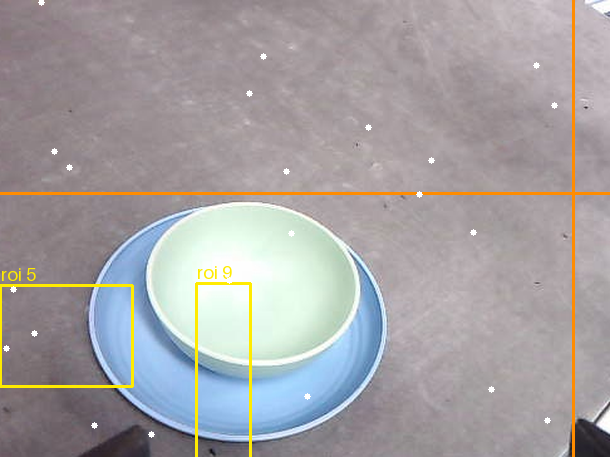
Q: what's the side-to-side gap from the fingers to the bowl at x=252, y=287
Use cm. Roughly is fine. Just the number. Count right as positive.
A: -8
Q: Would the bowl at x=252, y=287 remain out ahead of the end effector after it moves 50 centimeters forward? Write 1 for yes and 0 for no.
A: 0
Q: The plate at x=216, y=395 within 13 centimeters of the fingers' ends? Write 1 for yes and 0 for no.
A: 0
